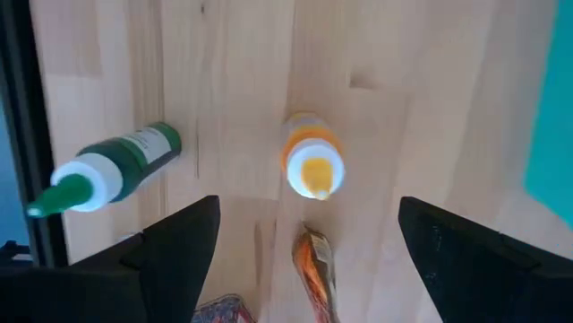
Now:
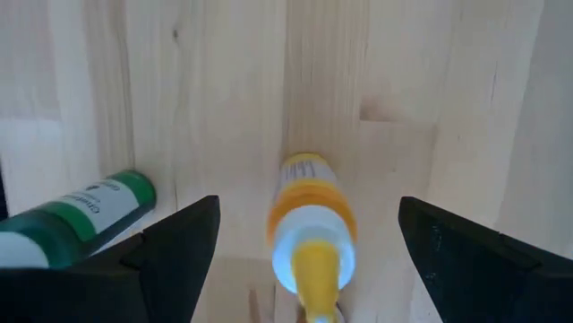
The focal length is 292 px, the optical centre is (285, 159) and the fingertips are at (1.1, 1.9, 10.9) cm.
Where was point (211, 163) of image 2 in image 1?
[229, 118]
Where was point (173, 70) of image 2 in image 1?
[199, 40]
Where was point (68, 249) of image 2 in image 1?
[133, 171]
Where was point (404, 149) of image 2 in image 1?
[383, 112]
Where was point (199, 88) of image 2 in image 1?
[221, 56]
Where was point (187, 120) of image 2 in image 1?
[210, 81]
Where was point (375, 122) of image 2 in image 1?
[361, 89]
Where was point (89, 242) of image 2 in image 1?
[144, 170]
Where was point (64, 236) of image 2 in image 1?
[129, 161]
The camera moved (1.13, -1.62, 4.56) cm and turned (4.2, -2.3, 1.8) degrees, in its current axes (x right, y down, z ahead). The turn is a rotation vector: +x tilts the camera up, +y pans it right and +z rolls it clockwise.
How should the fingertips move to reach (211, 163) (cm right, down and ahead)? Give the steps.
Match in image 1: (229, 118)
Lens distortion: small
Corrected for the turn = (229, 118) rotated by (-4.2, 2.3, -1.8) degrees = (241, 141)
Parallax in x = 241 - 211 = 30 px
Pixels from centre = 241 - 285 = -44 px
Depth = (focal length · move right - pixels from centre · move ahead) / parallax = (292 · 1.13 - (-44) · 4.56) / 30 = (329.96 - (-200.64)) / 30 = 530.6 / 30 = 17.7 cm
Right of the camera = (x - centre x) · depth / focal length = (211 - 285) · 17.7 / 292 = -4.5 cm
Down from the camera = (y - centre y) · depth / focal length = (163 - 159) · 17.7 / 292 = 0.2 cm
From the fingertips = (right, down, depth) - fingertips = (-4.5, 0.2, 17.7) - (1.1, 1.9, 10.9) = (-5.6, -1.7, 6.8) cm
Between the fingers? no
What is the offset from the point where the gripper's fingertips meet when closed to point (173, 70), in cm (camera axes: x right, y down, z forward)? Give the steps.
Match in image 1: (199, 40)
Lens distortion: small
Corrected for the turn = (199, 40) rotated by (-4.2, 2.3, -1.8) degrees = (210, 68)
Parallax in x = 210 - 173 = 37 px
Pixels from centre = 210 - 285 = -75 px
Depth = (focal length · move right - pixels from centre · move ahead) / parallax = (292 · 1.13 - (-75) · 4.56) / 37 = (329.96 - (-342)) / 37 = 671.96 / 37 = 18.2 cm
Right of the camera = (x - centre x) · depth / focal length = (173 - 285) · 18.2 / 292 = -7.0 cm
Down from the camera = (y - centre y) · depth / focal length = (70 - 159) · 18.2 / 292 = -5.5 cm
From the fingertips = (right, down, depth) - fingertips = (-7.0, -5.5, 18.2) - (1.1, 1.9, 10.9) = (-8.1, -7.4, 7.3) cm
Between the fingers? no
